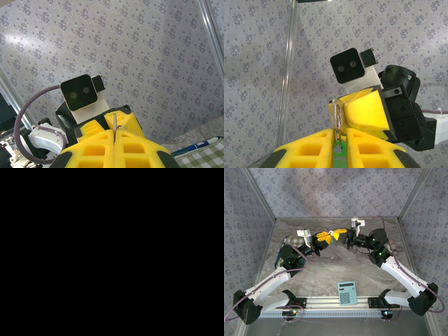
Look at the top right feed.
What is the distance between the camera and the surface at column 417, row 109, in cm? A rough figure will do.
23

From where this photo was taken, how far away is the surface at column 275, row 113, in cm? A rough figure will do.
84

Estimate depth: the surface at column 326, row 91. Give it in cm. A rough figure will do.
80

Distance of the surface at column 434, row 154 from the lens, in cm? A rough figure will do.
63

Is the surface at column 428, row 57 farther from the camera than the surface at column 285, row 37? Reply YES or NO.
NO.

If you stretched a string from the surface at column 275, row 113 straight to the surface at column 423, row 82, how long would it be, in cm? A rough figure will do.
84

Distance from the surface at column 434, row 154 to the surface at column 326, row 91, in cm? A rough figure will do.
62

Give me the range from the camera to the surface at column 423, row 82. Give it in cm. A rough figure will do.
65

